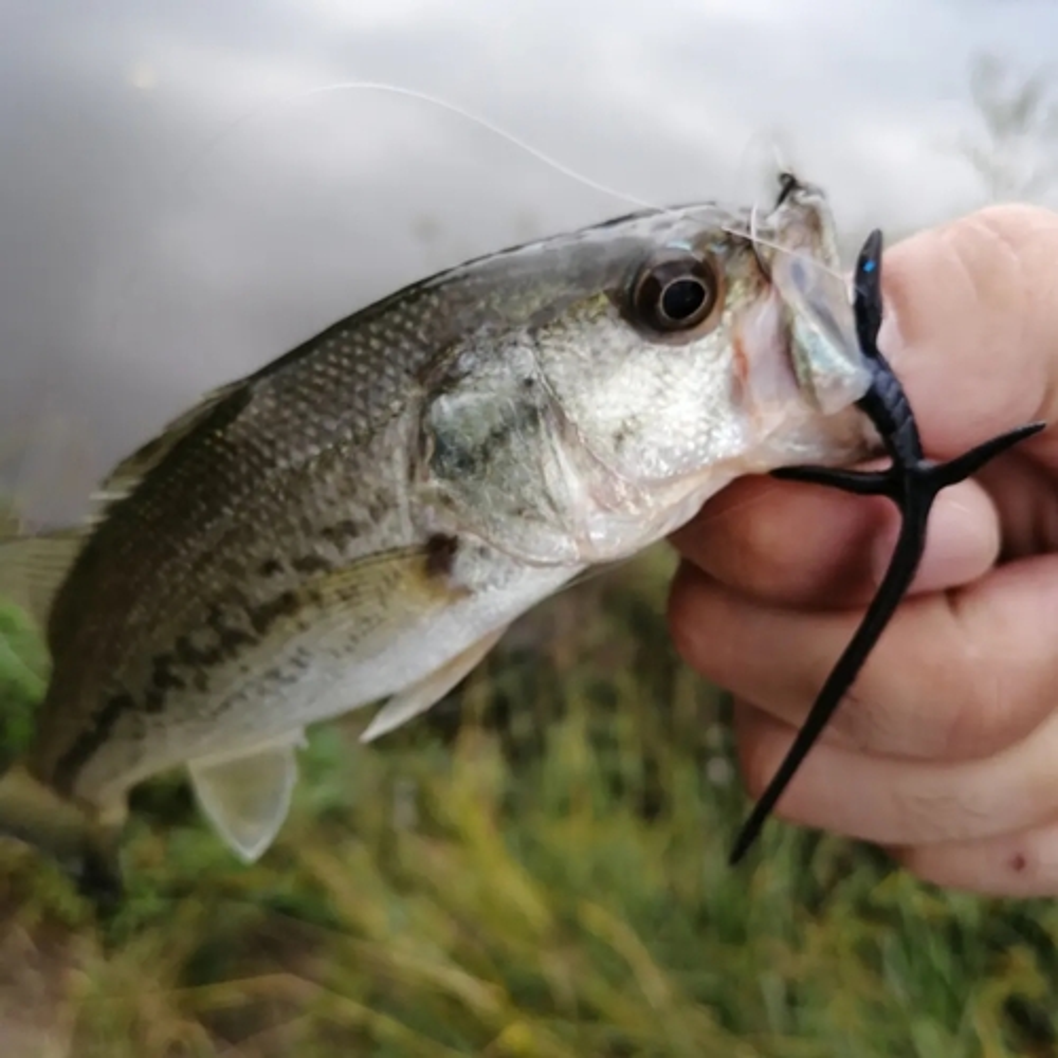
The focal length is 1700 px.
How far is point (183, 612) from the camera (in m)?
0.281
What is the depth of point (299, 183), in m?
0.304
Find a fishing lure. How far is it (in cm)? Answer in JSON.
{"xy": [902, 494], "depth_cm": 24.7}
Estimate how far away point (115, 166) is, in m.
0.322
